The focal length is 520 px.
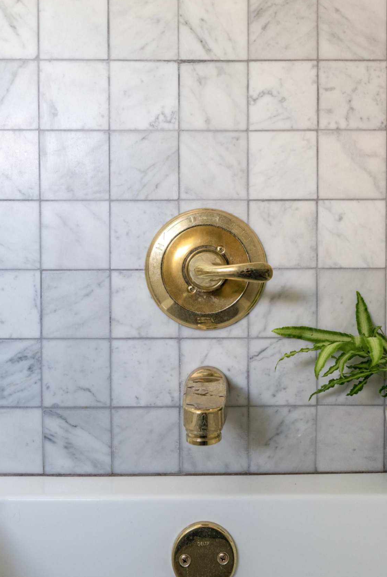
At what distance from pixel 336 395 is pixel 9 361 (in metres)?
0.57

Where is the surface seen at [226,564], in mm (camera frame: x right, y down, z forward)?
(52, 430, 815)

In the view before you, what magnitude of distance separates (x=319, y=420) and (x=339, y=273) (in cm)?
26

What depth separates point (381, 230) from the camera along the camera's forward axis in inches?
34.7

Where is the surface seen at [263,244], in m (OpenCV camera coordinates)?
(0.12, -0.08, 0.89)

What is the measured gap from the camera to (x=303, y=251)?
889 millimetres

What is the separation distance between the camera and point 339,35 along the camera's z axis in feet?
2.83

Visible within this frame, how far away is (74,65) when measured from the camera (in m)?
0.88

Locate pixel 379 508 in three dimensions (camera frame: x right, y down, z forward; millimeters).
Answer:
(294, 349, 819)

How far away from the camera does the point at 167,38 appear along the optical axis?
0.87 meters

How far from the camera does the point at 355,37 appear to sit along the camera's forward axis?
2.83 feet

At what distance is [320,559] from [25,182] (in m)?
0.78

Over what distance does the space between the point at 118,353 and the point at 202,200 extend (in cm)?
30

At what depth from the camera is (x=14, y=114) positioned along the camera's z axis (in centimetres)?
89

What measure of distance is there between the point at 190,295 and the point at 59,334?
24 cm

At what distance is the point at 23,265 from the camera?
91 centimetres

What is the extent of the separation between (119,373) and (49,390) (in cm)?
13

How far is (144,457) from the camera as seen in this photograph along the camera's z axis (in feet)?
3.02
